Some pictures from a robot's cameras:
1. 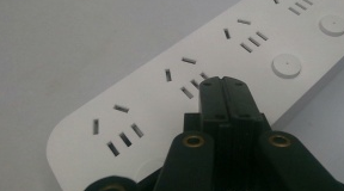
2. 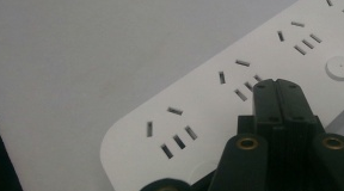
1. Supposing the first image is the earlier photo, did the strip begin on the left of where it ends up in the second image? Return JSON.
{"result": "yes"}
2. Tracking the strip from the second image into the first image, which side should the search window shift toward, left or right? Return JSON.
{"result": "left"}
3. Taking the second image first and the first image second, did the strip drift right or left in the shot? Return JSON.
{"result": "left"}
